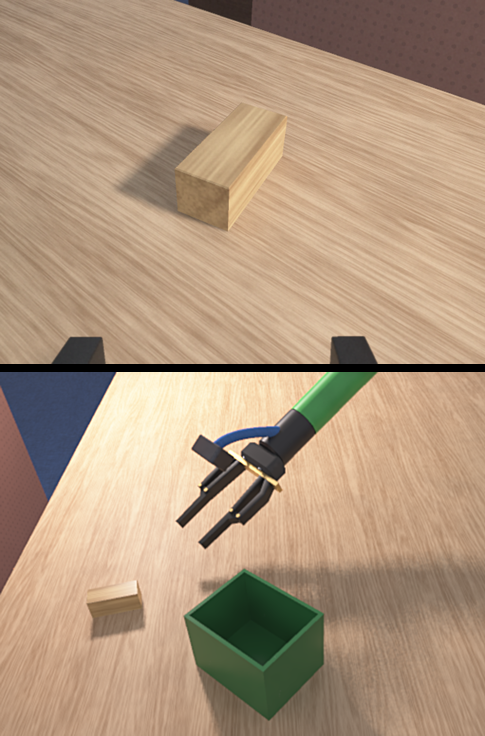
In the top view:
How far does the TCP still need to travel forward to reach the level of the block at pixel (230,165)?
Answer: 10.3cm from the fingertips.
